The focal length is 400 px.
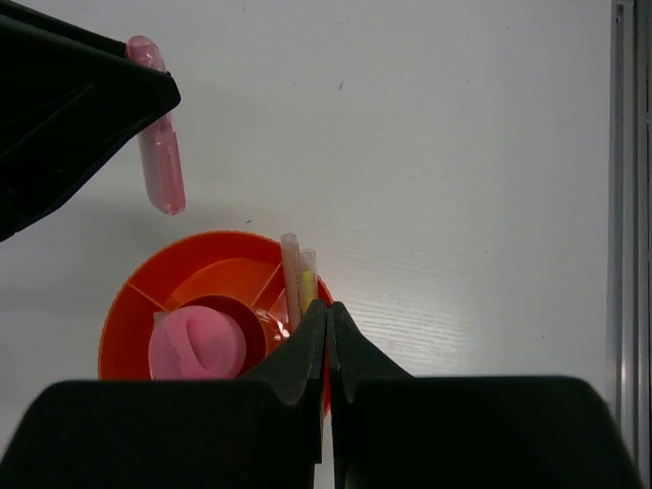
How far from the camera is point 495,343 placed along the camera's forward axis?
0.342 m

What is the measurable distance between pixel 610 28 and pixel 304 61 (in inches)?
13.08

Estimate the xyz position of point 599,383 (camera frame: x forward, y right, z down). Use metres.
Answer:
(0.337, 0.226, 0.114)

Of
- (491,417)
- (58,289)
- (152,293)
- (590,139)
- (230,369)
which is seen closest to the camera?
(491,417)

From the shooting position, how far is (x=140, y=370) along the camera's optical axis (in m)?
0.271

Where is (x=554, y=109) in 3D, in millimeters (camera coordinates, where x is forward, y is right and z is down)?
(399, 222, -141)

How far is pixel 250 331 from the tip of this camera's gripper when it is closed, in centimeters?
8.5

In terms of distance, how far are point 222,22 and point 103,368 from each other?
352 millimetres

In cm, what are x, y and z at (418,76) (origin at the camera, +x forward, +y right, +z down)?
(40.3, 8.6, -17.4)

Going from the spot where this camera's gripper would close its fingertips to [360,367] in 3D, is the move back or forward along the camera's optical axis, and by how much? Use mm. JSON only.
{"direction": "back", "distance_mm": 65}

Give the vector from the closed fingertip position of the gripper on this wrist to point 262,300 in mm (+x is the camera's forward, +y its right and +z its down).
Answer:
(104, -42, 10)

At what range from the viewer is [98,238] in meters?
0.351

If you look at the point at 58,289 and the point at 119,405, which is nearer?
the point at 119,405

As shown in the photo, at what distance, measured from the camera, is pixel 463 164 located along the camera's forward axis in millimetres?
381

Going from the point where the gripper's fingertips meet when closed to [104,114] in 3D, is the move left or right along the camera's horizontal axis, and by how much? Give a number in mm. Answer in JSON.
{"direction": "left", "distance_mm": 82}

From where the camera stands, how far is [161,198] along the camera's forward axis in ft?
0.668

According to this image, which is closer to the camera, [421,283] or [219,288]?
[219,288]

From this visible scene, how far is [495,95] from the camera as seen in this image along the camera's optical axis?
40.1 cm

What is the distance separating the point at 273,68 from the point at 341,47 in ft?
0.242

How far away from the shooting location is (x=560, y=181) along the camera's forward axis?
0.380 m

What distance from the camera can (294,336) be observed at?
0.341 ft

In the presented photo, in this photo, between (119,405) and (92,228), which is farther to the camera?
(92,228)

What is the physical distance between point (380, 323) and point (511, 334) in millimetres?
114

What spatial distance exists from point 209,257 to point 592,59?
433 millimetres

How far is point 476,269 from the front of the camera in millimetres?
357

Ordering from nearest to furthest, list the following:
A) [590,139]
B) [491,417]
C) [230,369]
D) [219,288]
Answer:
[491,417] < [230,369] < [219,288] < [590,139]

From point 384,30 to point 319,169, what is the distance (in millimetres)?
173
